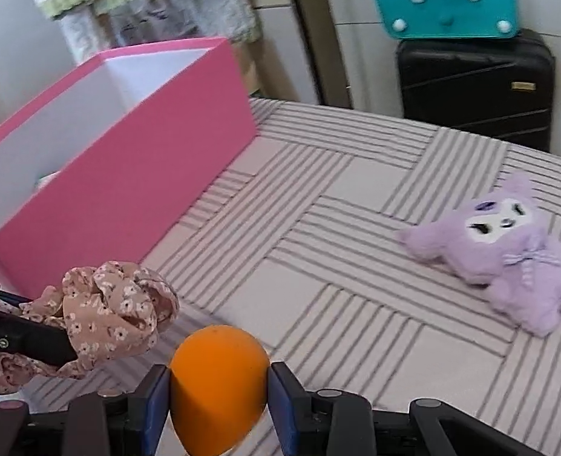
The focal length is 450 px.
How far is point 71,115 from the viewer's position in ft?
1.56

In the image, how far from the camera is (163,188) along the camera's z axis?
362 mm

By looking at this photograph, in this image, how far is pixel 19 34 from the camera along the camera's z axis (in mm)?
1306

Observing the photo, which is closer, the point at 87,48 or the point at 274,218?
the point at 274,218

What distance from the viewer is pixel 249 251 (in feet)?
1.10

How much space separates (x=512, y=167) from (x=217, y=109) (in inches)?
10.33

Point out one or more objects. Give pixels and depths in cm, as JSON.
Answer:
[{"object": "orange egg-shaped sponge", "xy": [217, 390], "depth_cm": 13.2}]

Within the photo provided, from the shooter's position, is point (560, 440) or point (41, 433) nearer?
point (41, 433)

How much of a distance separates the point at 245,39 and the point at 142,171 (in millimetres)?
1124

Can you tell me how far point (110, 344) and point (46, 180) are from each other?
13.16 inches

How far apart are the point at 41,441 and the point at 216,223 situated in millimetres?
296

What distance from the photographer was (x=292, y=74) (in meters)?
1.44

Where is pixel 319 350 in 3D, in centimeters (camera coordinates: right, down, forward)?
(2.4, 7.2, 26.0)

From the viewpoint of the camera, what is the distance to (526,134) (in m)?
0.85

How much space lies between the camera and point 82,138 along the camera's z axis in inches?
19.56

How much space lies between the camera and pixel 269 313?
288 mm

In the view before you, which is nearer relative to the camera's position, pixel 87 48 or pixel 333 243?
pixel 333 243

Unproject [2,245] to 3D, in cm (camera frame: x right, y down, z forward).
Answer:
(-17.3, 0.8, 24.5)
